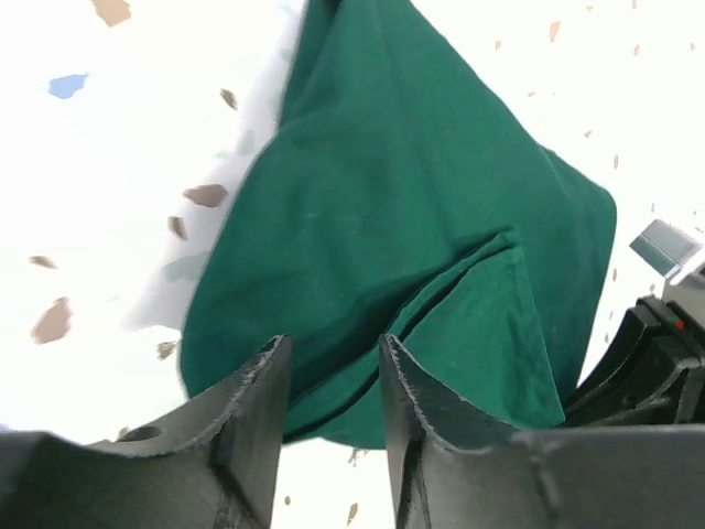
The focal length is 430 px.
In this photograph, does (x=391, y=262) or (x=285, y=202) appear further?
(x=391, y=262)

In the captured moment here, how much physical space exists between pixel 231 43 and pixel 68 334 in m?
0.159

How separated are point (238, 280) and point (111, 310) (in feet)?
0.237

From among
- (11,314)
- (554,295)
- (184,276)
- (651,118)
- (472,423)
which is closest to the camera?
(472,423)

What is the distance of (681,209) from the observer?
0.535 m

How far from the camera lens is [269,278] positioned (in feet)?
0.598

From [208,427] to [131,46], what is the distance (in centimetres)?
18.8

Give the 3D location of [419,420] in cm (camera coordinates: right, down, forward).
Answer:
(1.1, 2.7, 7.6)

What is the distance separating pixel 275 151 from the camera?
177 millimetres

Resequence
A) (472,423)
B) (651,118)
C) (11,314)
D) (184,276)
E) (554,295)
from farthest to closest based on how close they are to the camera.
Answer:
(651,118) → (554,295) → (184,276) → (11,314) → (472,423)

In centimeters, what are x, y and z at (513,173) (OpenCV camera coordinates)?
(9.1, -5.6, 25.3)

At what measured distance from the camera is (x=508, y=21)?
0.320 m

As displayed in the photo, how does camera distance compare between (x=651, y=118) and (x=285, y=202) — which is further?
(x=651, y=118)

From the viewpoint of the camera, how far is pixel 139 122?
0.196m

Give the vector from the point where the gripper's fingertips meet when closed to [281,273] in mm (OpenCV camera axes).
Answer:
(-25, -22, 36)

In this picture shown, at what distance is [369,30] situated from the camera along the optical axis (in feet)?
0.610

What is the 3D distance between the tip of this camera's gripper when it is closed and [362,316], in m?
0.063

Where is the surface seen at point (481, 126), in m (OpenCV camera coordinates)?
(0.067, -0.077, 0.233)

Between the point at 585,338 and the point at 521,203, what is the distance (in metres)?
0.122

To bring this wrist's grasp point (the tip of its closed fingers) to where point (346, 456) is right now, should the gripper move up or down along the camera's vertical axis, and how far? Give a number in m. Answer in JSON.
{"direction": "down", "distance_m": 0.103}

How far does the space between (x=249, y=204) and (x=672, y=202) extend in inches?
21.68

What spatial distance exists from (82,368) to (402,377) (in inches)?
6.67

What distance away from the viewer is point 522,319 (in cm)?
27.5

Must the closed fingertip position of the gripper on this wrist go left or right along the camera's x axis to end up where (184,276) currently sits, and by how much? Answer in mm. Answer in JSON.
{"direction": "left", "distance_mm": 80}

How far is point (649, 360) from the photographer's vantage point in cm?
24.9

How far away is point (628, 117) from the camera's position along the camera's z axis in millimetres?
435
